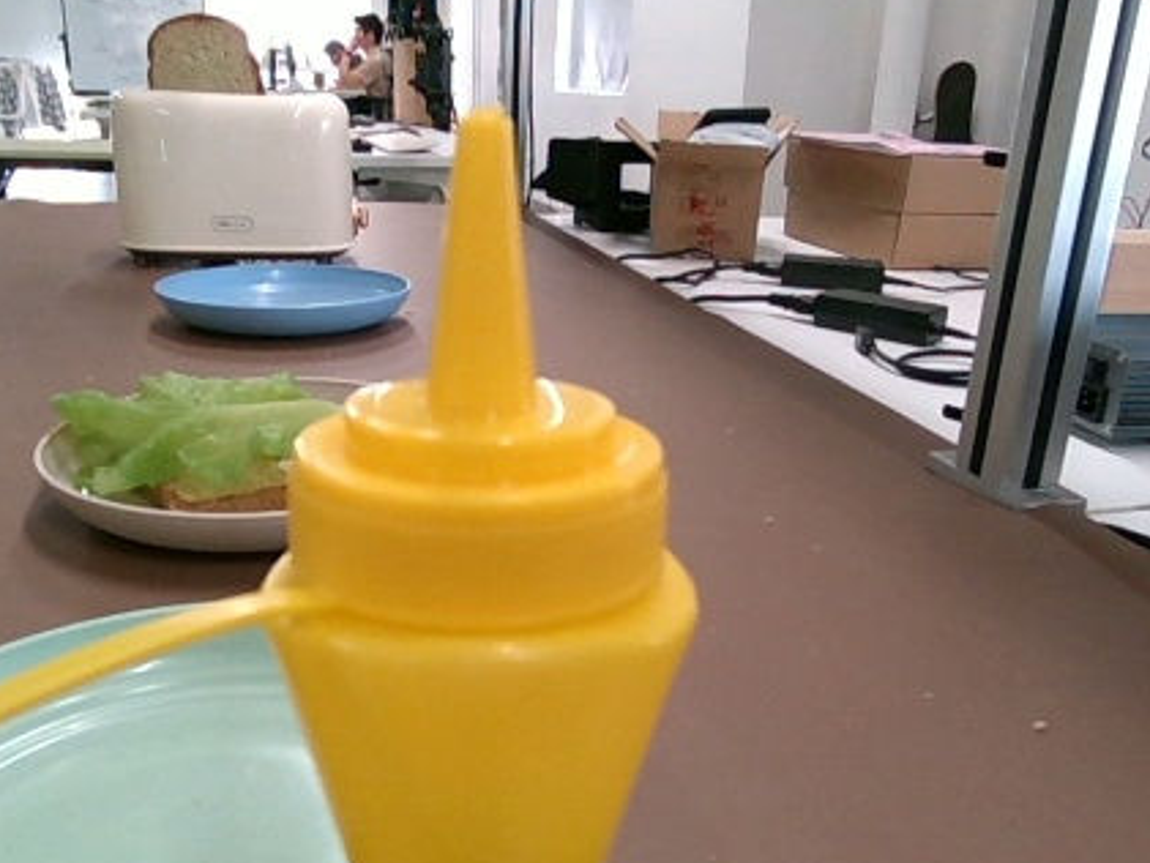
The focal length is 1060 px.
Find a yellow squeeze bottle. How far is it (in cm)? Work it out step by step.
Pixel: (487, 610)
Opposite edges: (290, 682), (673, 560)
Size in the image = sqrt((673 - 290)**2 + (682 - 560)**2) = 402 px
True size ~ 3.6 cm
Distance = focal length * true size / size in the image = 1060 * 3.6 / 402 = 9.5 cm
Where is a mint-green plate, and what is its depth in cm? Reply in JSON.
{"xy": [154, 801], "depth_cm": 27.7}
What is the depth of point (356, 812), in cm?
9.1
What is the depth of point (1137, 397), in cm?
65.0
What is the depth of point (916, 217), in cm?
127.3
